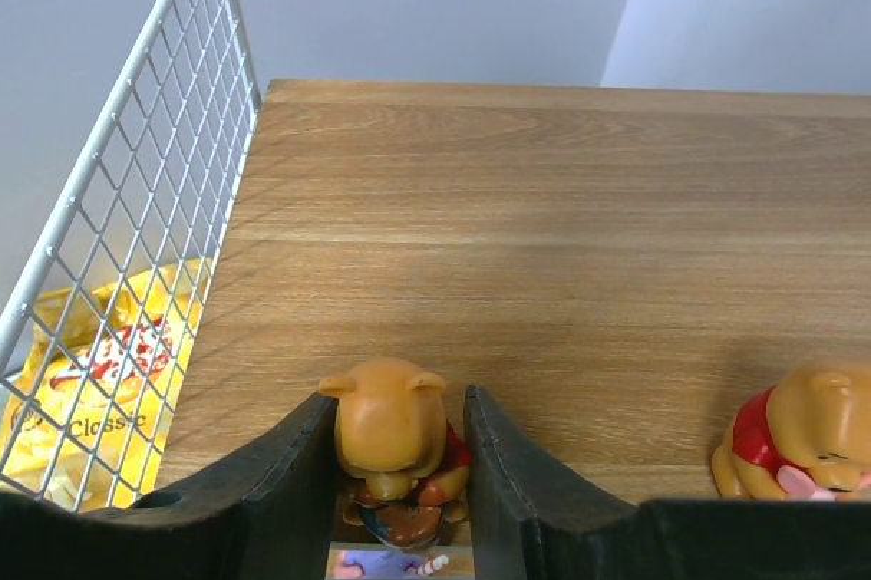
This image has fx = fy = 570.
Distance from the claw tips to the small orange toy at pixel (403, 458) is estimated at 39mm.
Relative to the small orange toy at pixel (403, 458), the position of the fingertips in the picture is higher.
